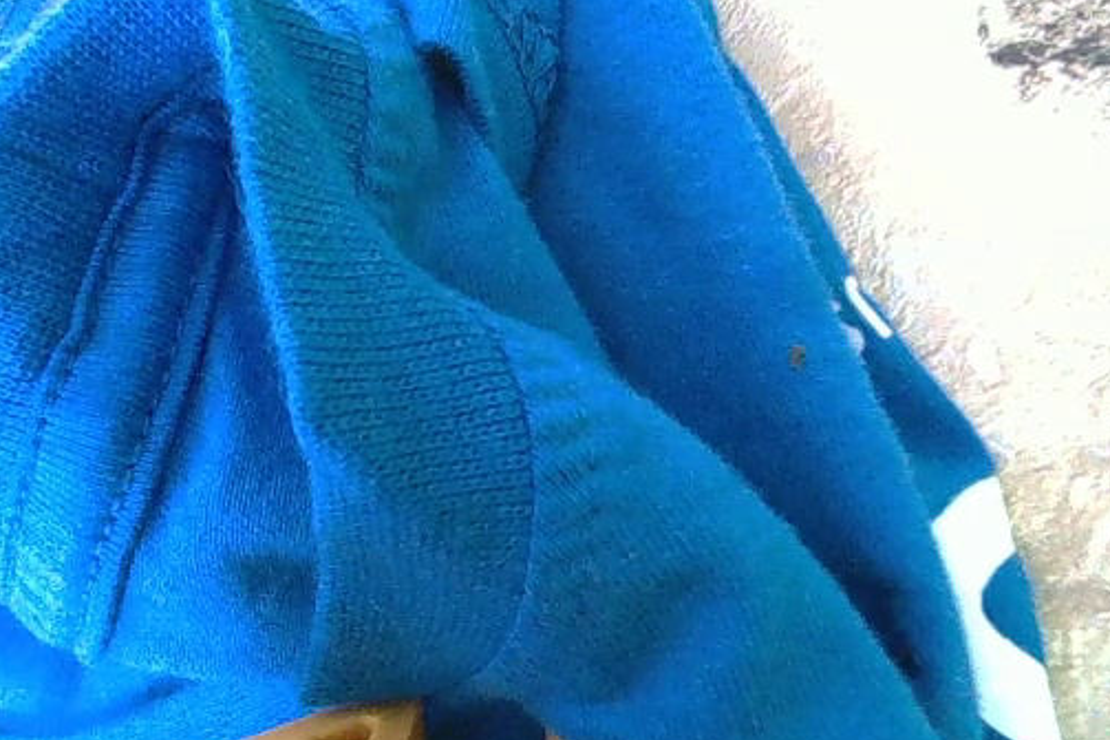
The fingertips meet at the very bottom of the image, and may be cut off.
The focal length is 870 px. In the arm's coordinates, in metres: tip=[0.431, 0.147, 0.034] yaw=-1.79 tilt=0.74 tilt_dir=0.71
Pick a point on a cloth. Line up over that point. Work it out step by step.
Cloth: at (367, 339)
Where the gripper would land: (489, 725)
Error right in the image ≈ 0.006 m (as if seen from straight overhead; perspective puts the point's pixel left of the landing spot)
Error up in the image ≈ 0.041 m
Image right, in the arm's axes = (cos(yaw), sin(yaw)) = (cos(-1.79), sin(-1.79)) = (-0.217, -0.976)
Image up, in the arm's axes = (-sin(yaw), cos(yaw)) = (0.976, -0.217)
Move = error right × image right + error up × image up = 0.006 × (-0.217, -0.976) + 0.041 × (0.976, -0.217) = (0.039, -0.015) m
Target = tip + move = (0.431, 0.147) + (0.039, -0.015) = (0.470, 0.132) m
Length of the move = √(0.039² + (-0.015)²) = 0.042 m
Lined up before the move (within 0.02 m)? 0.042 ≥ 0.02, so no
